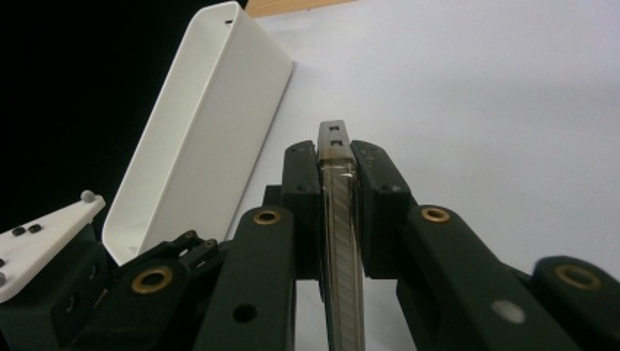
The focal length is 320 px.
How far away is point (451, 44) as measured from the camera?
0.259 m

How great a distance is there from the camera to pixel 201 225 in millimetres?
328

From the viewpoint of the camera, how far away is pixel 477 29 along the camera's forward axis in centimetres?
24.9

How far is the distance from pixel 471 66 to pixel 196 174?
258mm

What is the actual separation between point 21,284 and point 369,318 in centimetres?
20.3

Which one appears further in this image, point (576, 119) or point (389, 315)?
point (389, 315)

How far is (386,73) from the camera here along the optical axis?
29.2cm

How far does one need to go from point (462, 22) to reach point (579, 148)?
13.5 centimetres

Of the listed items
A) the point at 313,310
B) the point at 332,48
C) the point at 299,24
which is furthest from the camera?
the point at 299,24

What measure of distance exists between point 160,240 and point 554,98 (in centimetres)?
33.2

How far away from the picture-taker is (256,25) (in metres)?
0.321

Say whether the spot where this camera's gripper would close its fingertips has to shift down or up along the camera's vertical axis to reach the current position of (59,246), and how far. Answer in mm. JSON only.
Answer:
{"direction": "down", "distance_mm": 24}

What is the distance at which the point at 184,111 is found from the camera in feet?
1.243

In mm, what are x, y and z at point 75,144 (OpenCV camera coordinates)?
(-378, -50, 510)

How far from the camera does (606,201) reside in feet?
0.567

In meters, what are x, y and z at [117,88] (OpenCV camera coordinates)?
(-0.319, -0.144, 0.526)

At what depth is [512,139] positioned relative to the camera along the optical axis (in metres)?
0.211

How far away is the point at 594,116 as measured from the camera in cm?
18.7

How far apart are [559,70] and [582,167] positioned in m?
0.067

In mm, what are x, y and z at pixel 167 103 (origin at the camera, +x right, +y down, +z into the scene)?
(-163, -83, 364)

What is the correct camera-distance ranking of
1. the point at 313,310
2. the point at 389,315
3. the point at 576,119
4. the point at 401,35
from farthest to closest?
the point at 401,35 → the point at 313,310 → the point at 389,315 → the point at 576,119

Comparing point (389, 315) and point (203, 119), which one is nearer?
point (389, 315)

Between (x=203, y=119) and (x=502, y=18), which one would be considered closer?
(x=502, y=18)

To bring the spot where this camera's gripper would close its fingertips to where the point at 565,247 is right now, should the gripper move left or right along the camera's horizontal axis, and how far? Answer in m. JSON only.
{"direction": "right", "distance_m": 0.135}

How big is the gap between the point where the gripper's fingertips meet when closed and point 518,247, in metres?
0.147

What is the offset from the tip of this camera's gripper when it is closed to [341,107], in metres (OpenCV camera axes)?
(0.023, -0.073, 0.202)

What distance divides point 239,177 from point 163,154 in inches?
3.99
